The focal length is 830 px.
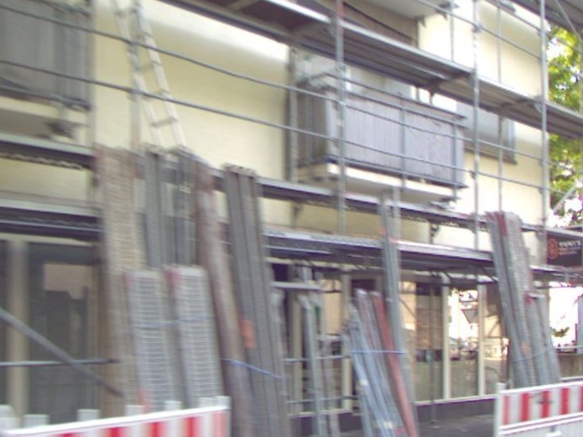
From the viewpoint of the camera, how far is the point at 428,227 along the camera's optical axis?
1352cm

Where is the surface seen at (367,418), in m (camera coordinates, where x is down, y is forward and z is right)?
(1.91, 8.32, 0.75)

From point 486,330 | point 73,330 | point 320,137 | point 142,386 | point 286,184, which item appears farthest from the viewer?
point 486,330

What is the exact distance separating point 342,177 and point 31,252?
3.80m

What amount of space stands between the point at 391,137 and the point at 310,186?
2.19 metres

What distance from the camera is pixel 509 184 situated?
1561cm

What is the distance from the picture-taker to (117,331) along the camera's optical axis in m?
6.19

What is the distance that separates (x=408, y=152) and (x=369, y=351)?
10.8 ft

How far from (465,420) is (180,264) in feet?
25.2

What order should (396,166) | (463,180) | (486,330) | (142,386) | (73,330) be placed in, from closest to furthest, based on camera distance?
(142,386), (73,330), (396,166), (463,180), (486,330)

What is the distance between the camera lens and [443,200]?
45.2ft

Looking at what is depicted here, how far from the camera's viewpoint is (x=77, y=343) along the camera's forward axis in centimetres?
854

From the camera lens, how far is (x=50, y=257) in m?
8.43

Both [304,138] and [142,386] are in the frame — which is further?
[304,138]

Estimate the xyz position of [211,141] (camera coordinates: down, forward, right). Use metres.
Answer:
(-0.89, 10.17, -0.98)

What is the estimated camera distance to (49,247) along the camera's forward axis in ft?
27.9

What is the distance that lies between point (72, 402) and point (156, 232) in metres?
2.04

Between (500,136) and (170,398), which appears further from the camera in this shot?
(500,136)

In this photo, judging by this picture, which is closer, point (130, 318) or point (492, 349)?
point (130, 318)

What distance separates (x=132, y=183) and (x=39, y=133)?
205 centimetres

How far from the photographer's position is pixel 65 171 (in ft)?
28.1

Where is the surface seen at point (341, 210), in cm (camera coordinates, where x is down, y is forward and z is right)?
(-9, 1198, 68)

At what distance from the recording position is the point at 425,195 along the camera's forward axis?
13.0m
